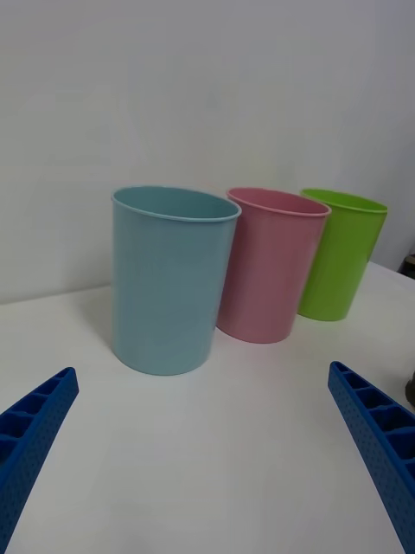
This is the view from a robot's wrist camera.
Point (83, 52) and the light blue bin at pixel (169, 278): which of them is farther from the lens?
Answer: Point (83, 52).
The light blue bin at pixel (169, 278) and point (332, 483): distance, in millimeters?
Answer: 272 mm.
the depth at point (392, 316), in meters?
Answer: 0.705 m.
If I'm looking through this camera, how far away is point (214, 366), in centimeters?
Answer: 47.1 cm.
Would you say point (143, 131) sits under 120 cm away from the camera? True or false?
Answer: True.
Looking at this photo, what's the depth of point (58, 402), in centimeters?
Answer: 12.6 cm.
